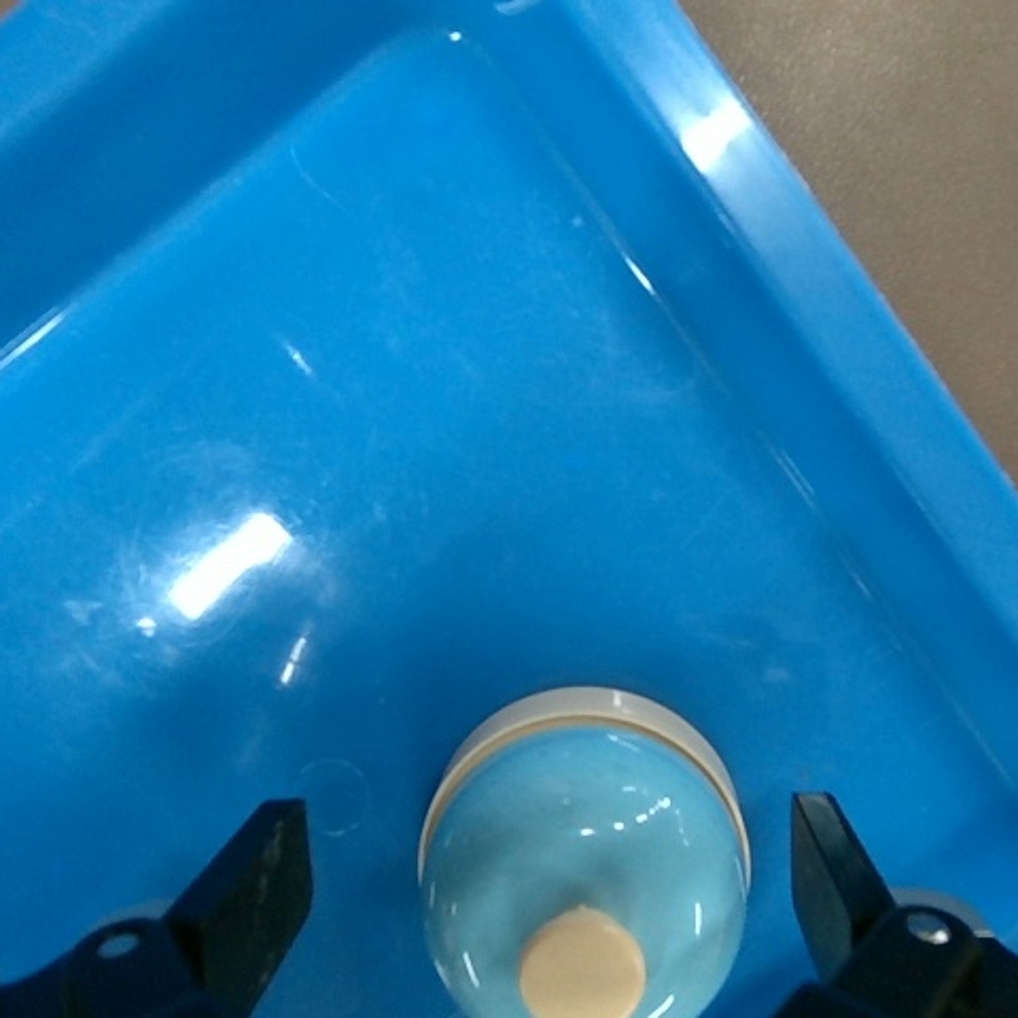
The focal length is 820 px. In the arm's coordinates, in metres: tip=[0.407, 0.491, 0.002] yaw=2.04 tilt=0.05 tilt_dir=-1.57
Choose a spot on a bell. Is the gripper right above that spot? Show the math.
Bell: at (582, 847)
Going straight down, the gripper lands at: (548, 811)
Gap right in the image ~ 0.009 m
Gap up in the image ~ 0.009 m, ignoring height (the point only appears below the landing spot because of the viewpoint)
Image right, in the arm's axes = (cos(yaw), sin(yaw)) = (cos(2.04), sin(2.04)) = (-0.452, 0.892)
Image up, in the arm's axes = (-sin(yaw), cos(yaw)) = (-0.892, -0.452)
Move = gap right * image right + gap up * image up = 0.009 * (-0.452, 0.892) + 0.009 * (-0.892, -0.452) = (-0.012, 0.004) m
Target = tip + move = (0.407, 0.491) + (-0.012, 0.004) = (0.395, 0.495) m
Length of the move = sqrt((-0.012)**2 + 0.004**2) = 0.013 m
Lined up (within 0.02 m)? 0.013 < 0.02, so yes
